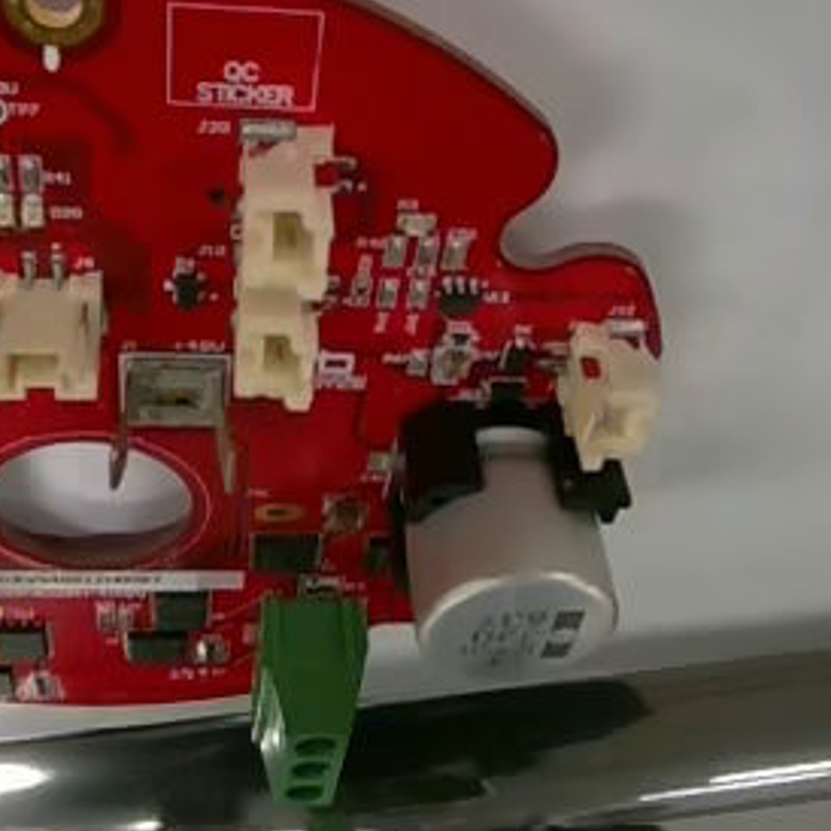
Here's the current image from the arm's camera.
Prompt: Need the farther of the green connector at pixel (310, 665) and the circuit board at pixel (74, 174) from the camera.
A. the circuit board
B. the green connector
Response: B

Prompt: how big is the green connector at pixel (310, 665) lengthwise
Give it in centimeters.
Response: 2.0 centimeters.

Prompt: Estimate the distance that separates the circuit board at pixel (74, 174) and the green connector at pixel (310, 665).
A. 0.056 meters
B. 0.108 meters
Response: A

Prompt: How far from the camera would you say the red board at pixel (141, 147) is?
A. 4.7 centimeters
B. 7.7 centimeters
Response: B

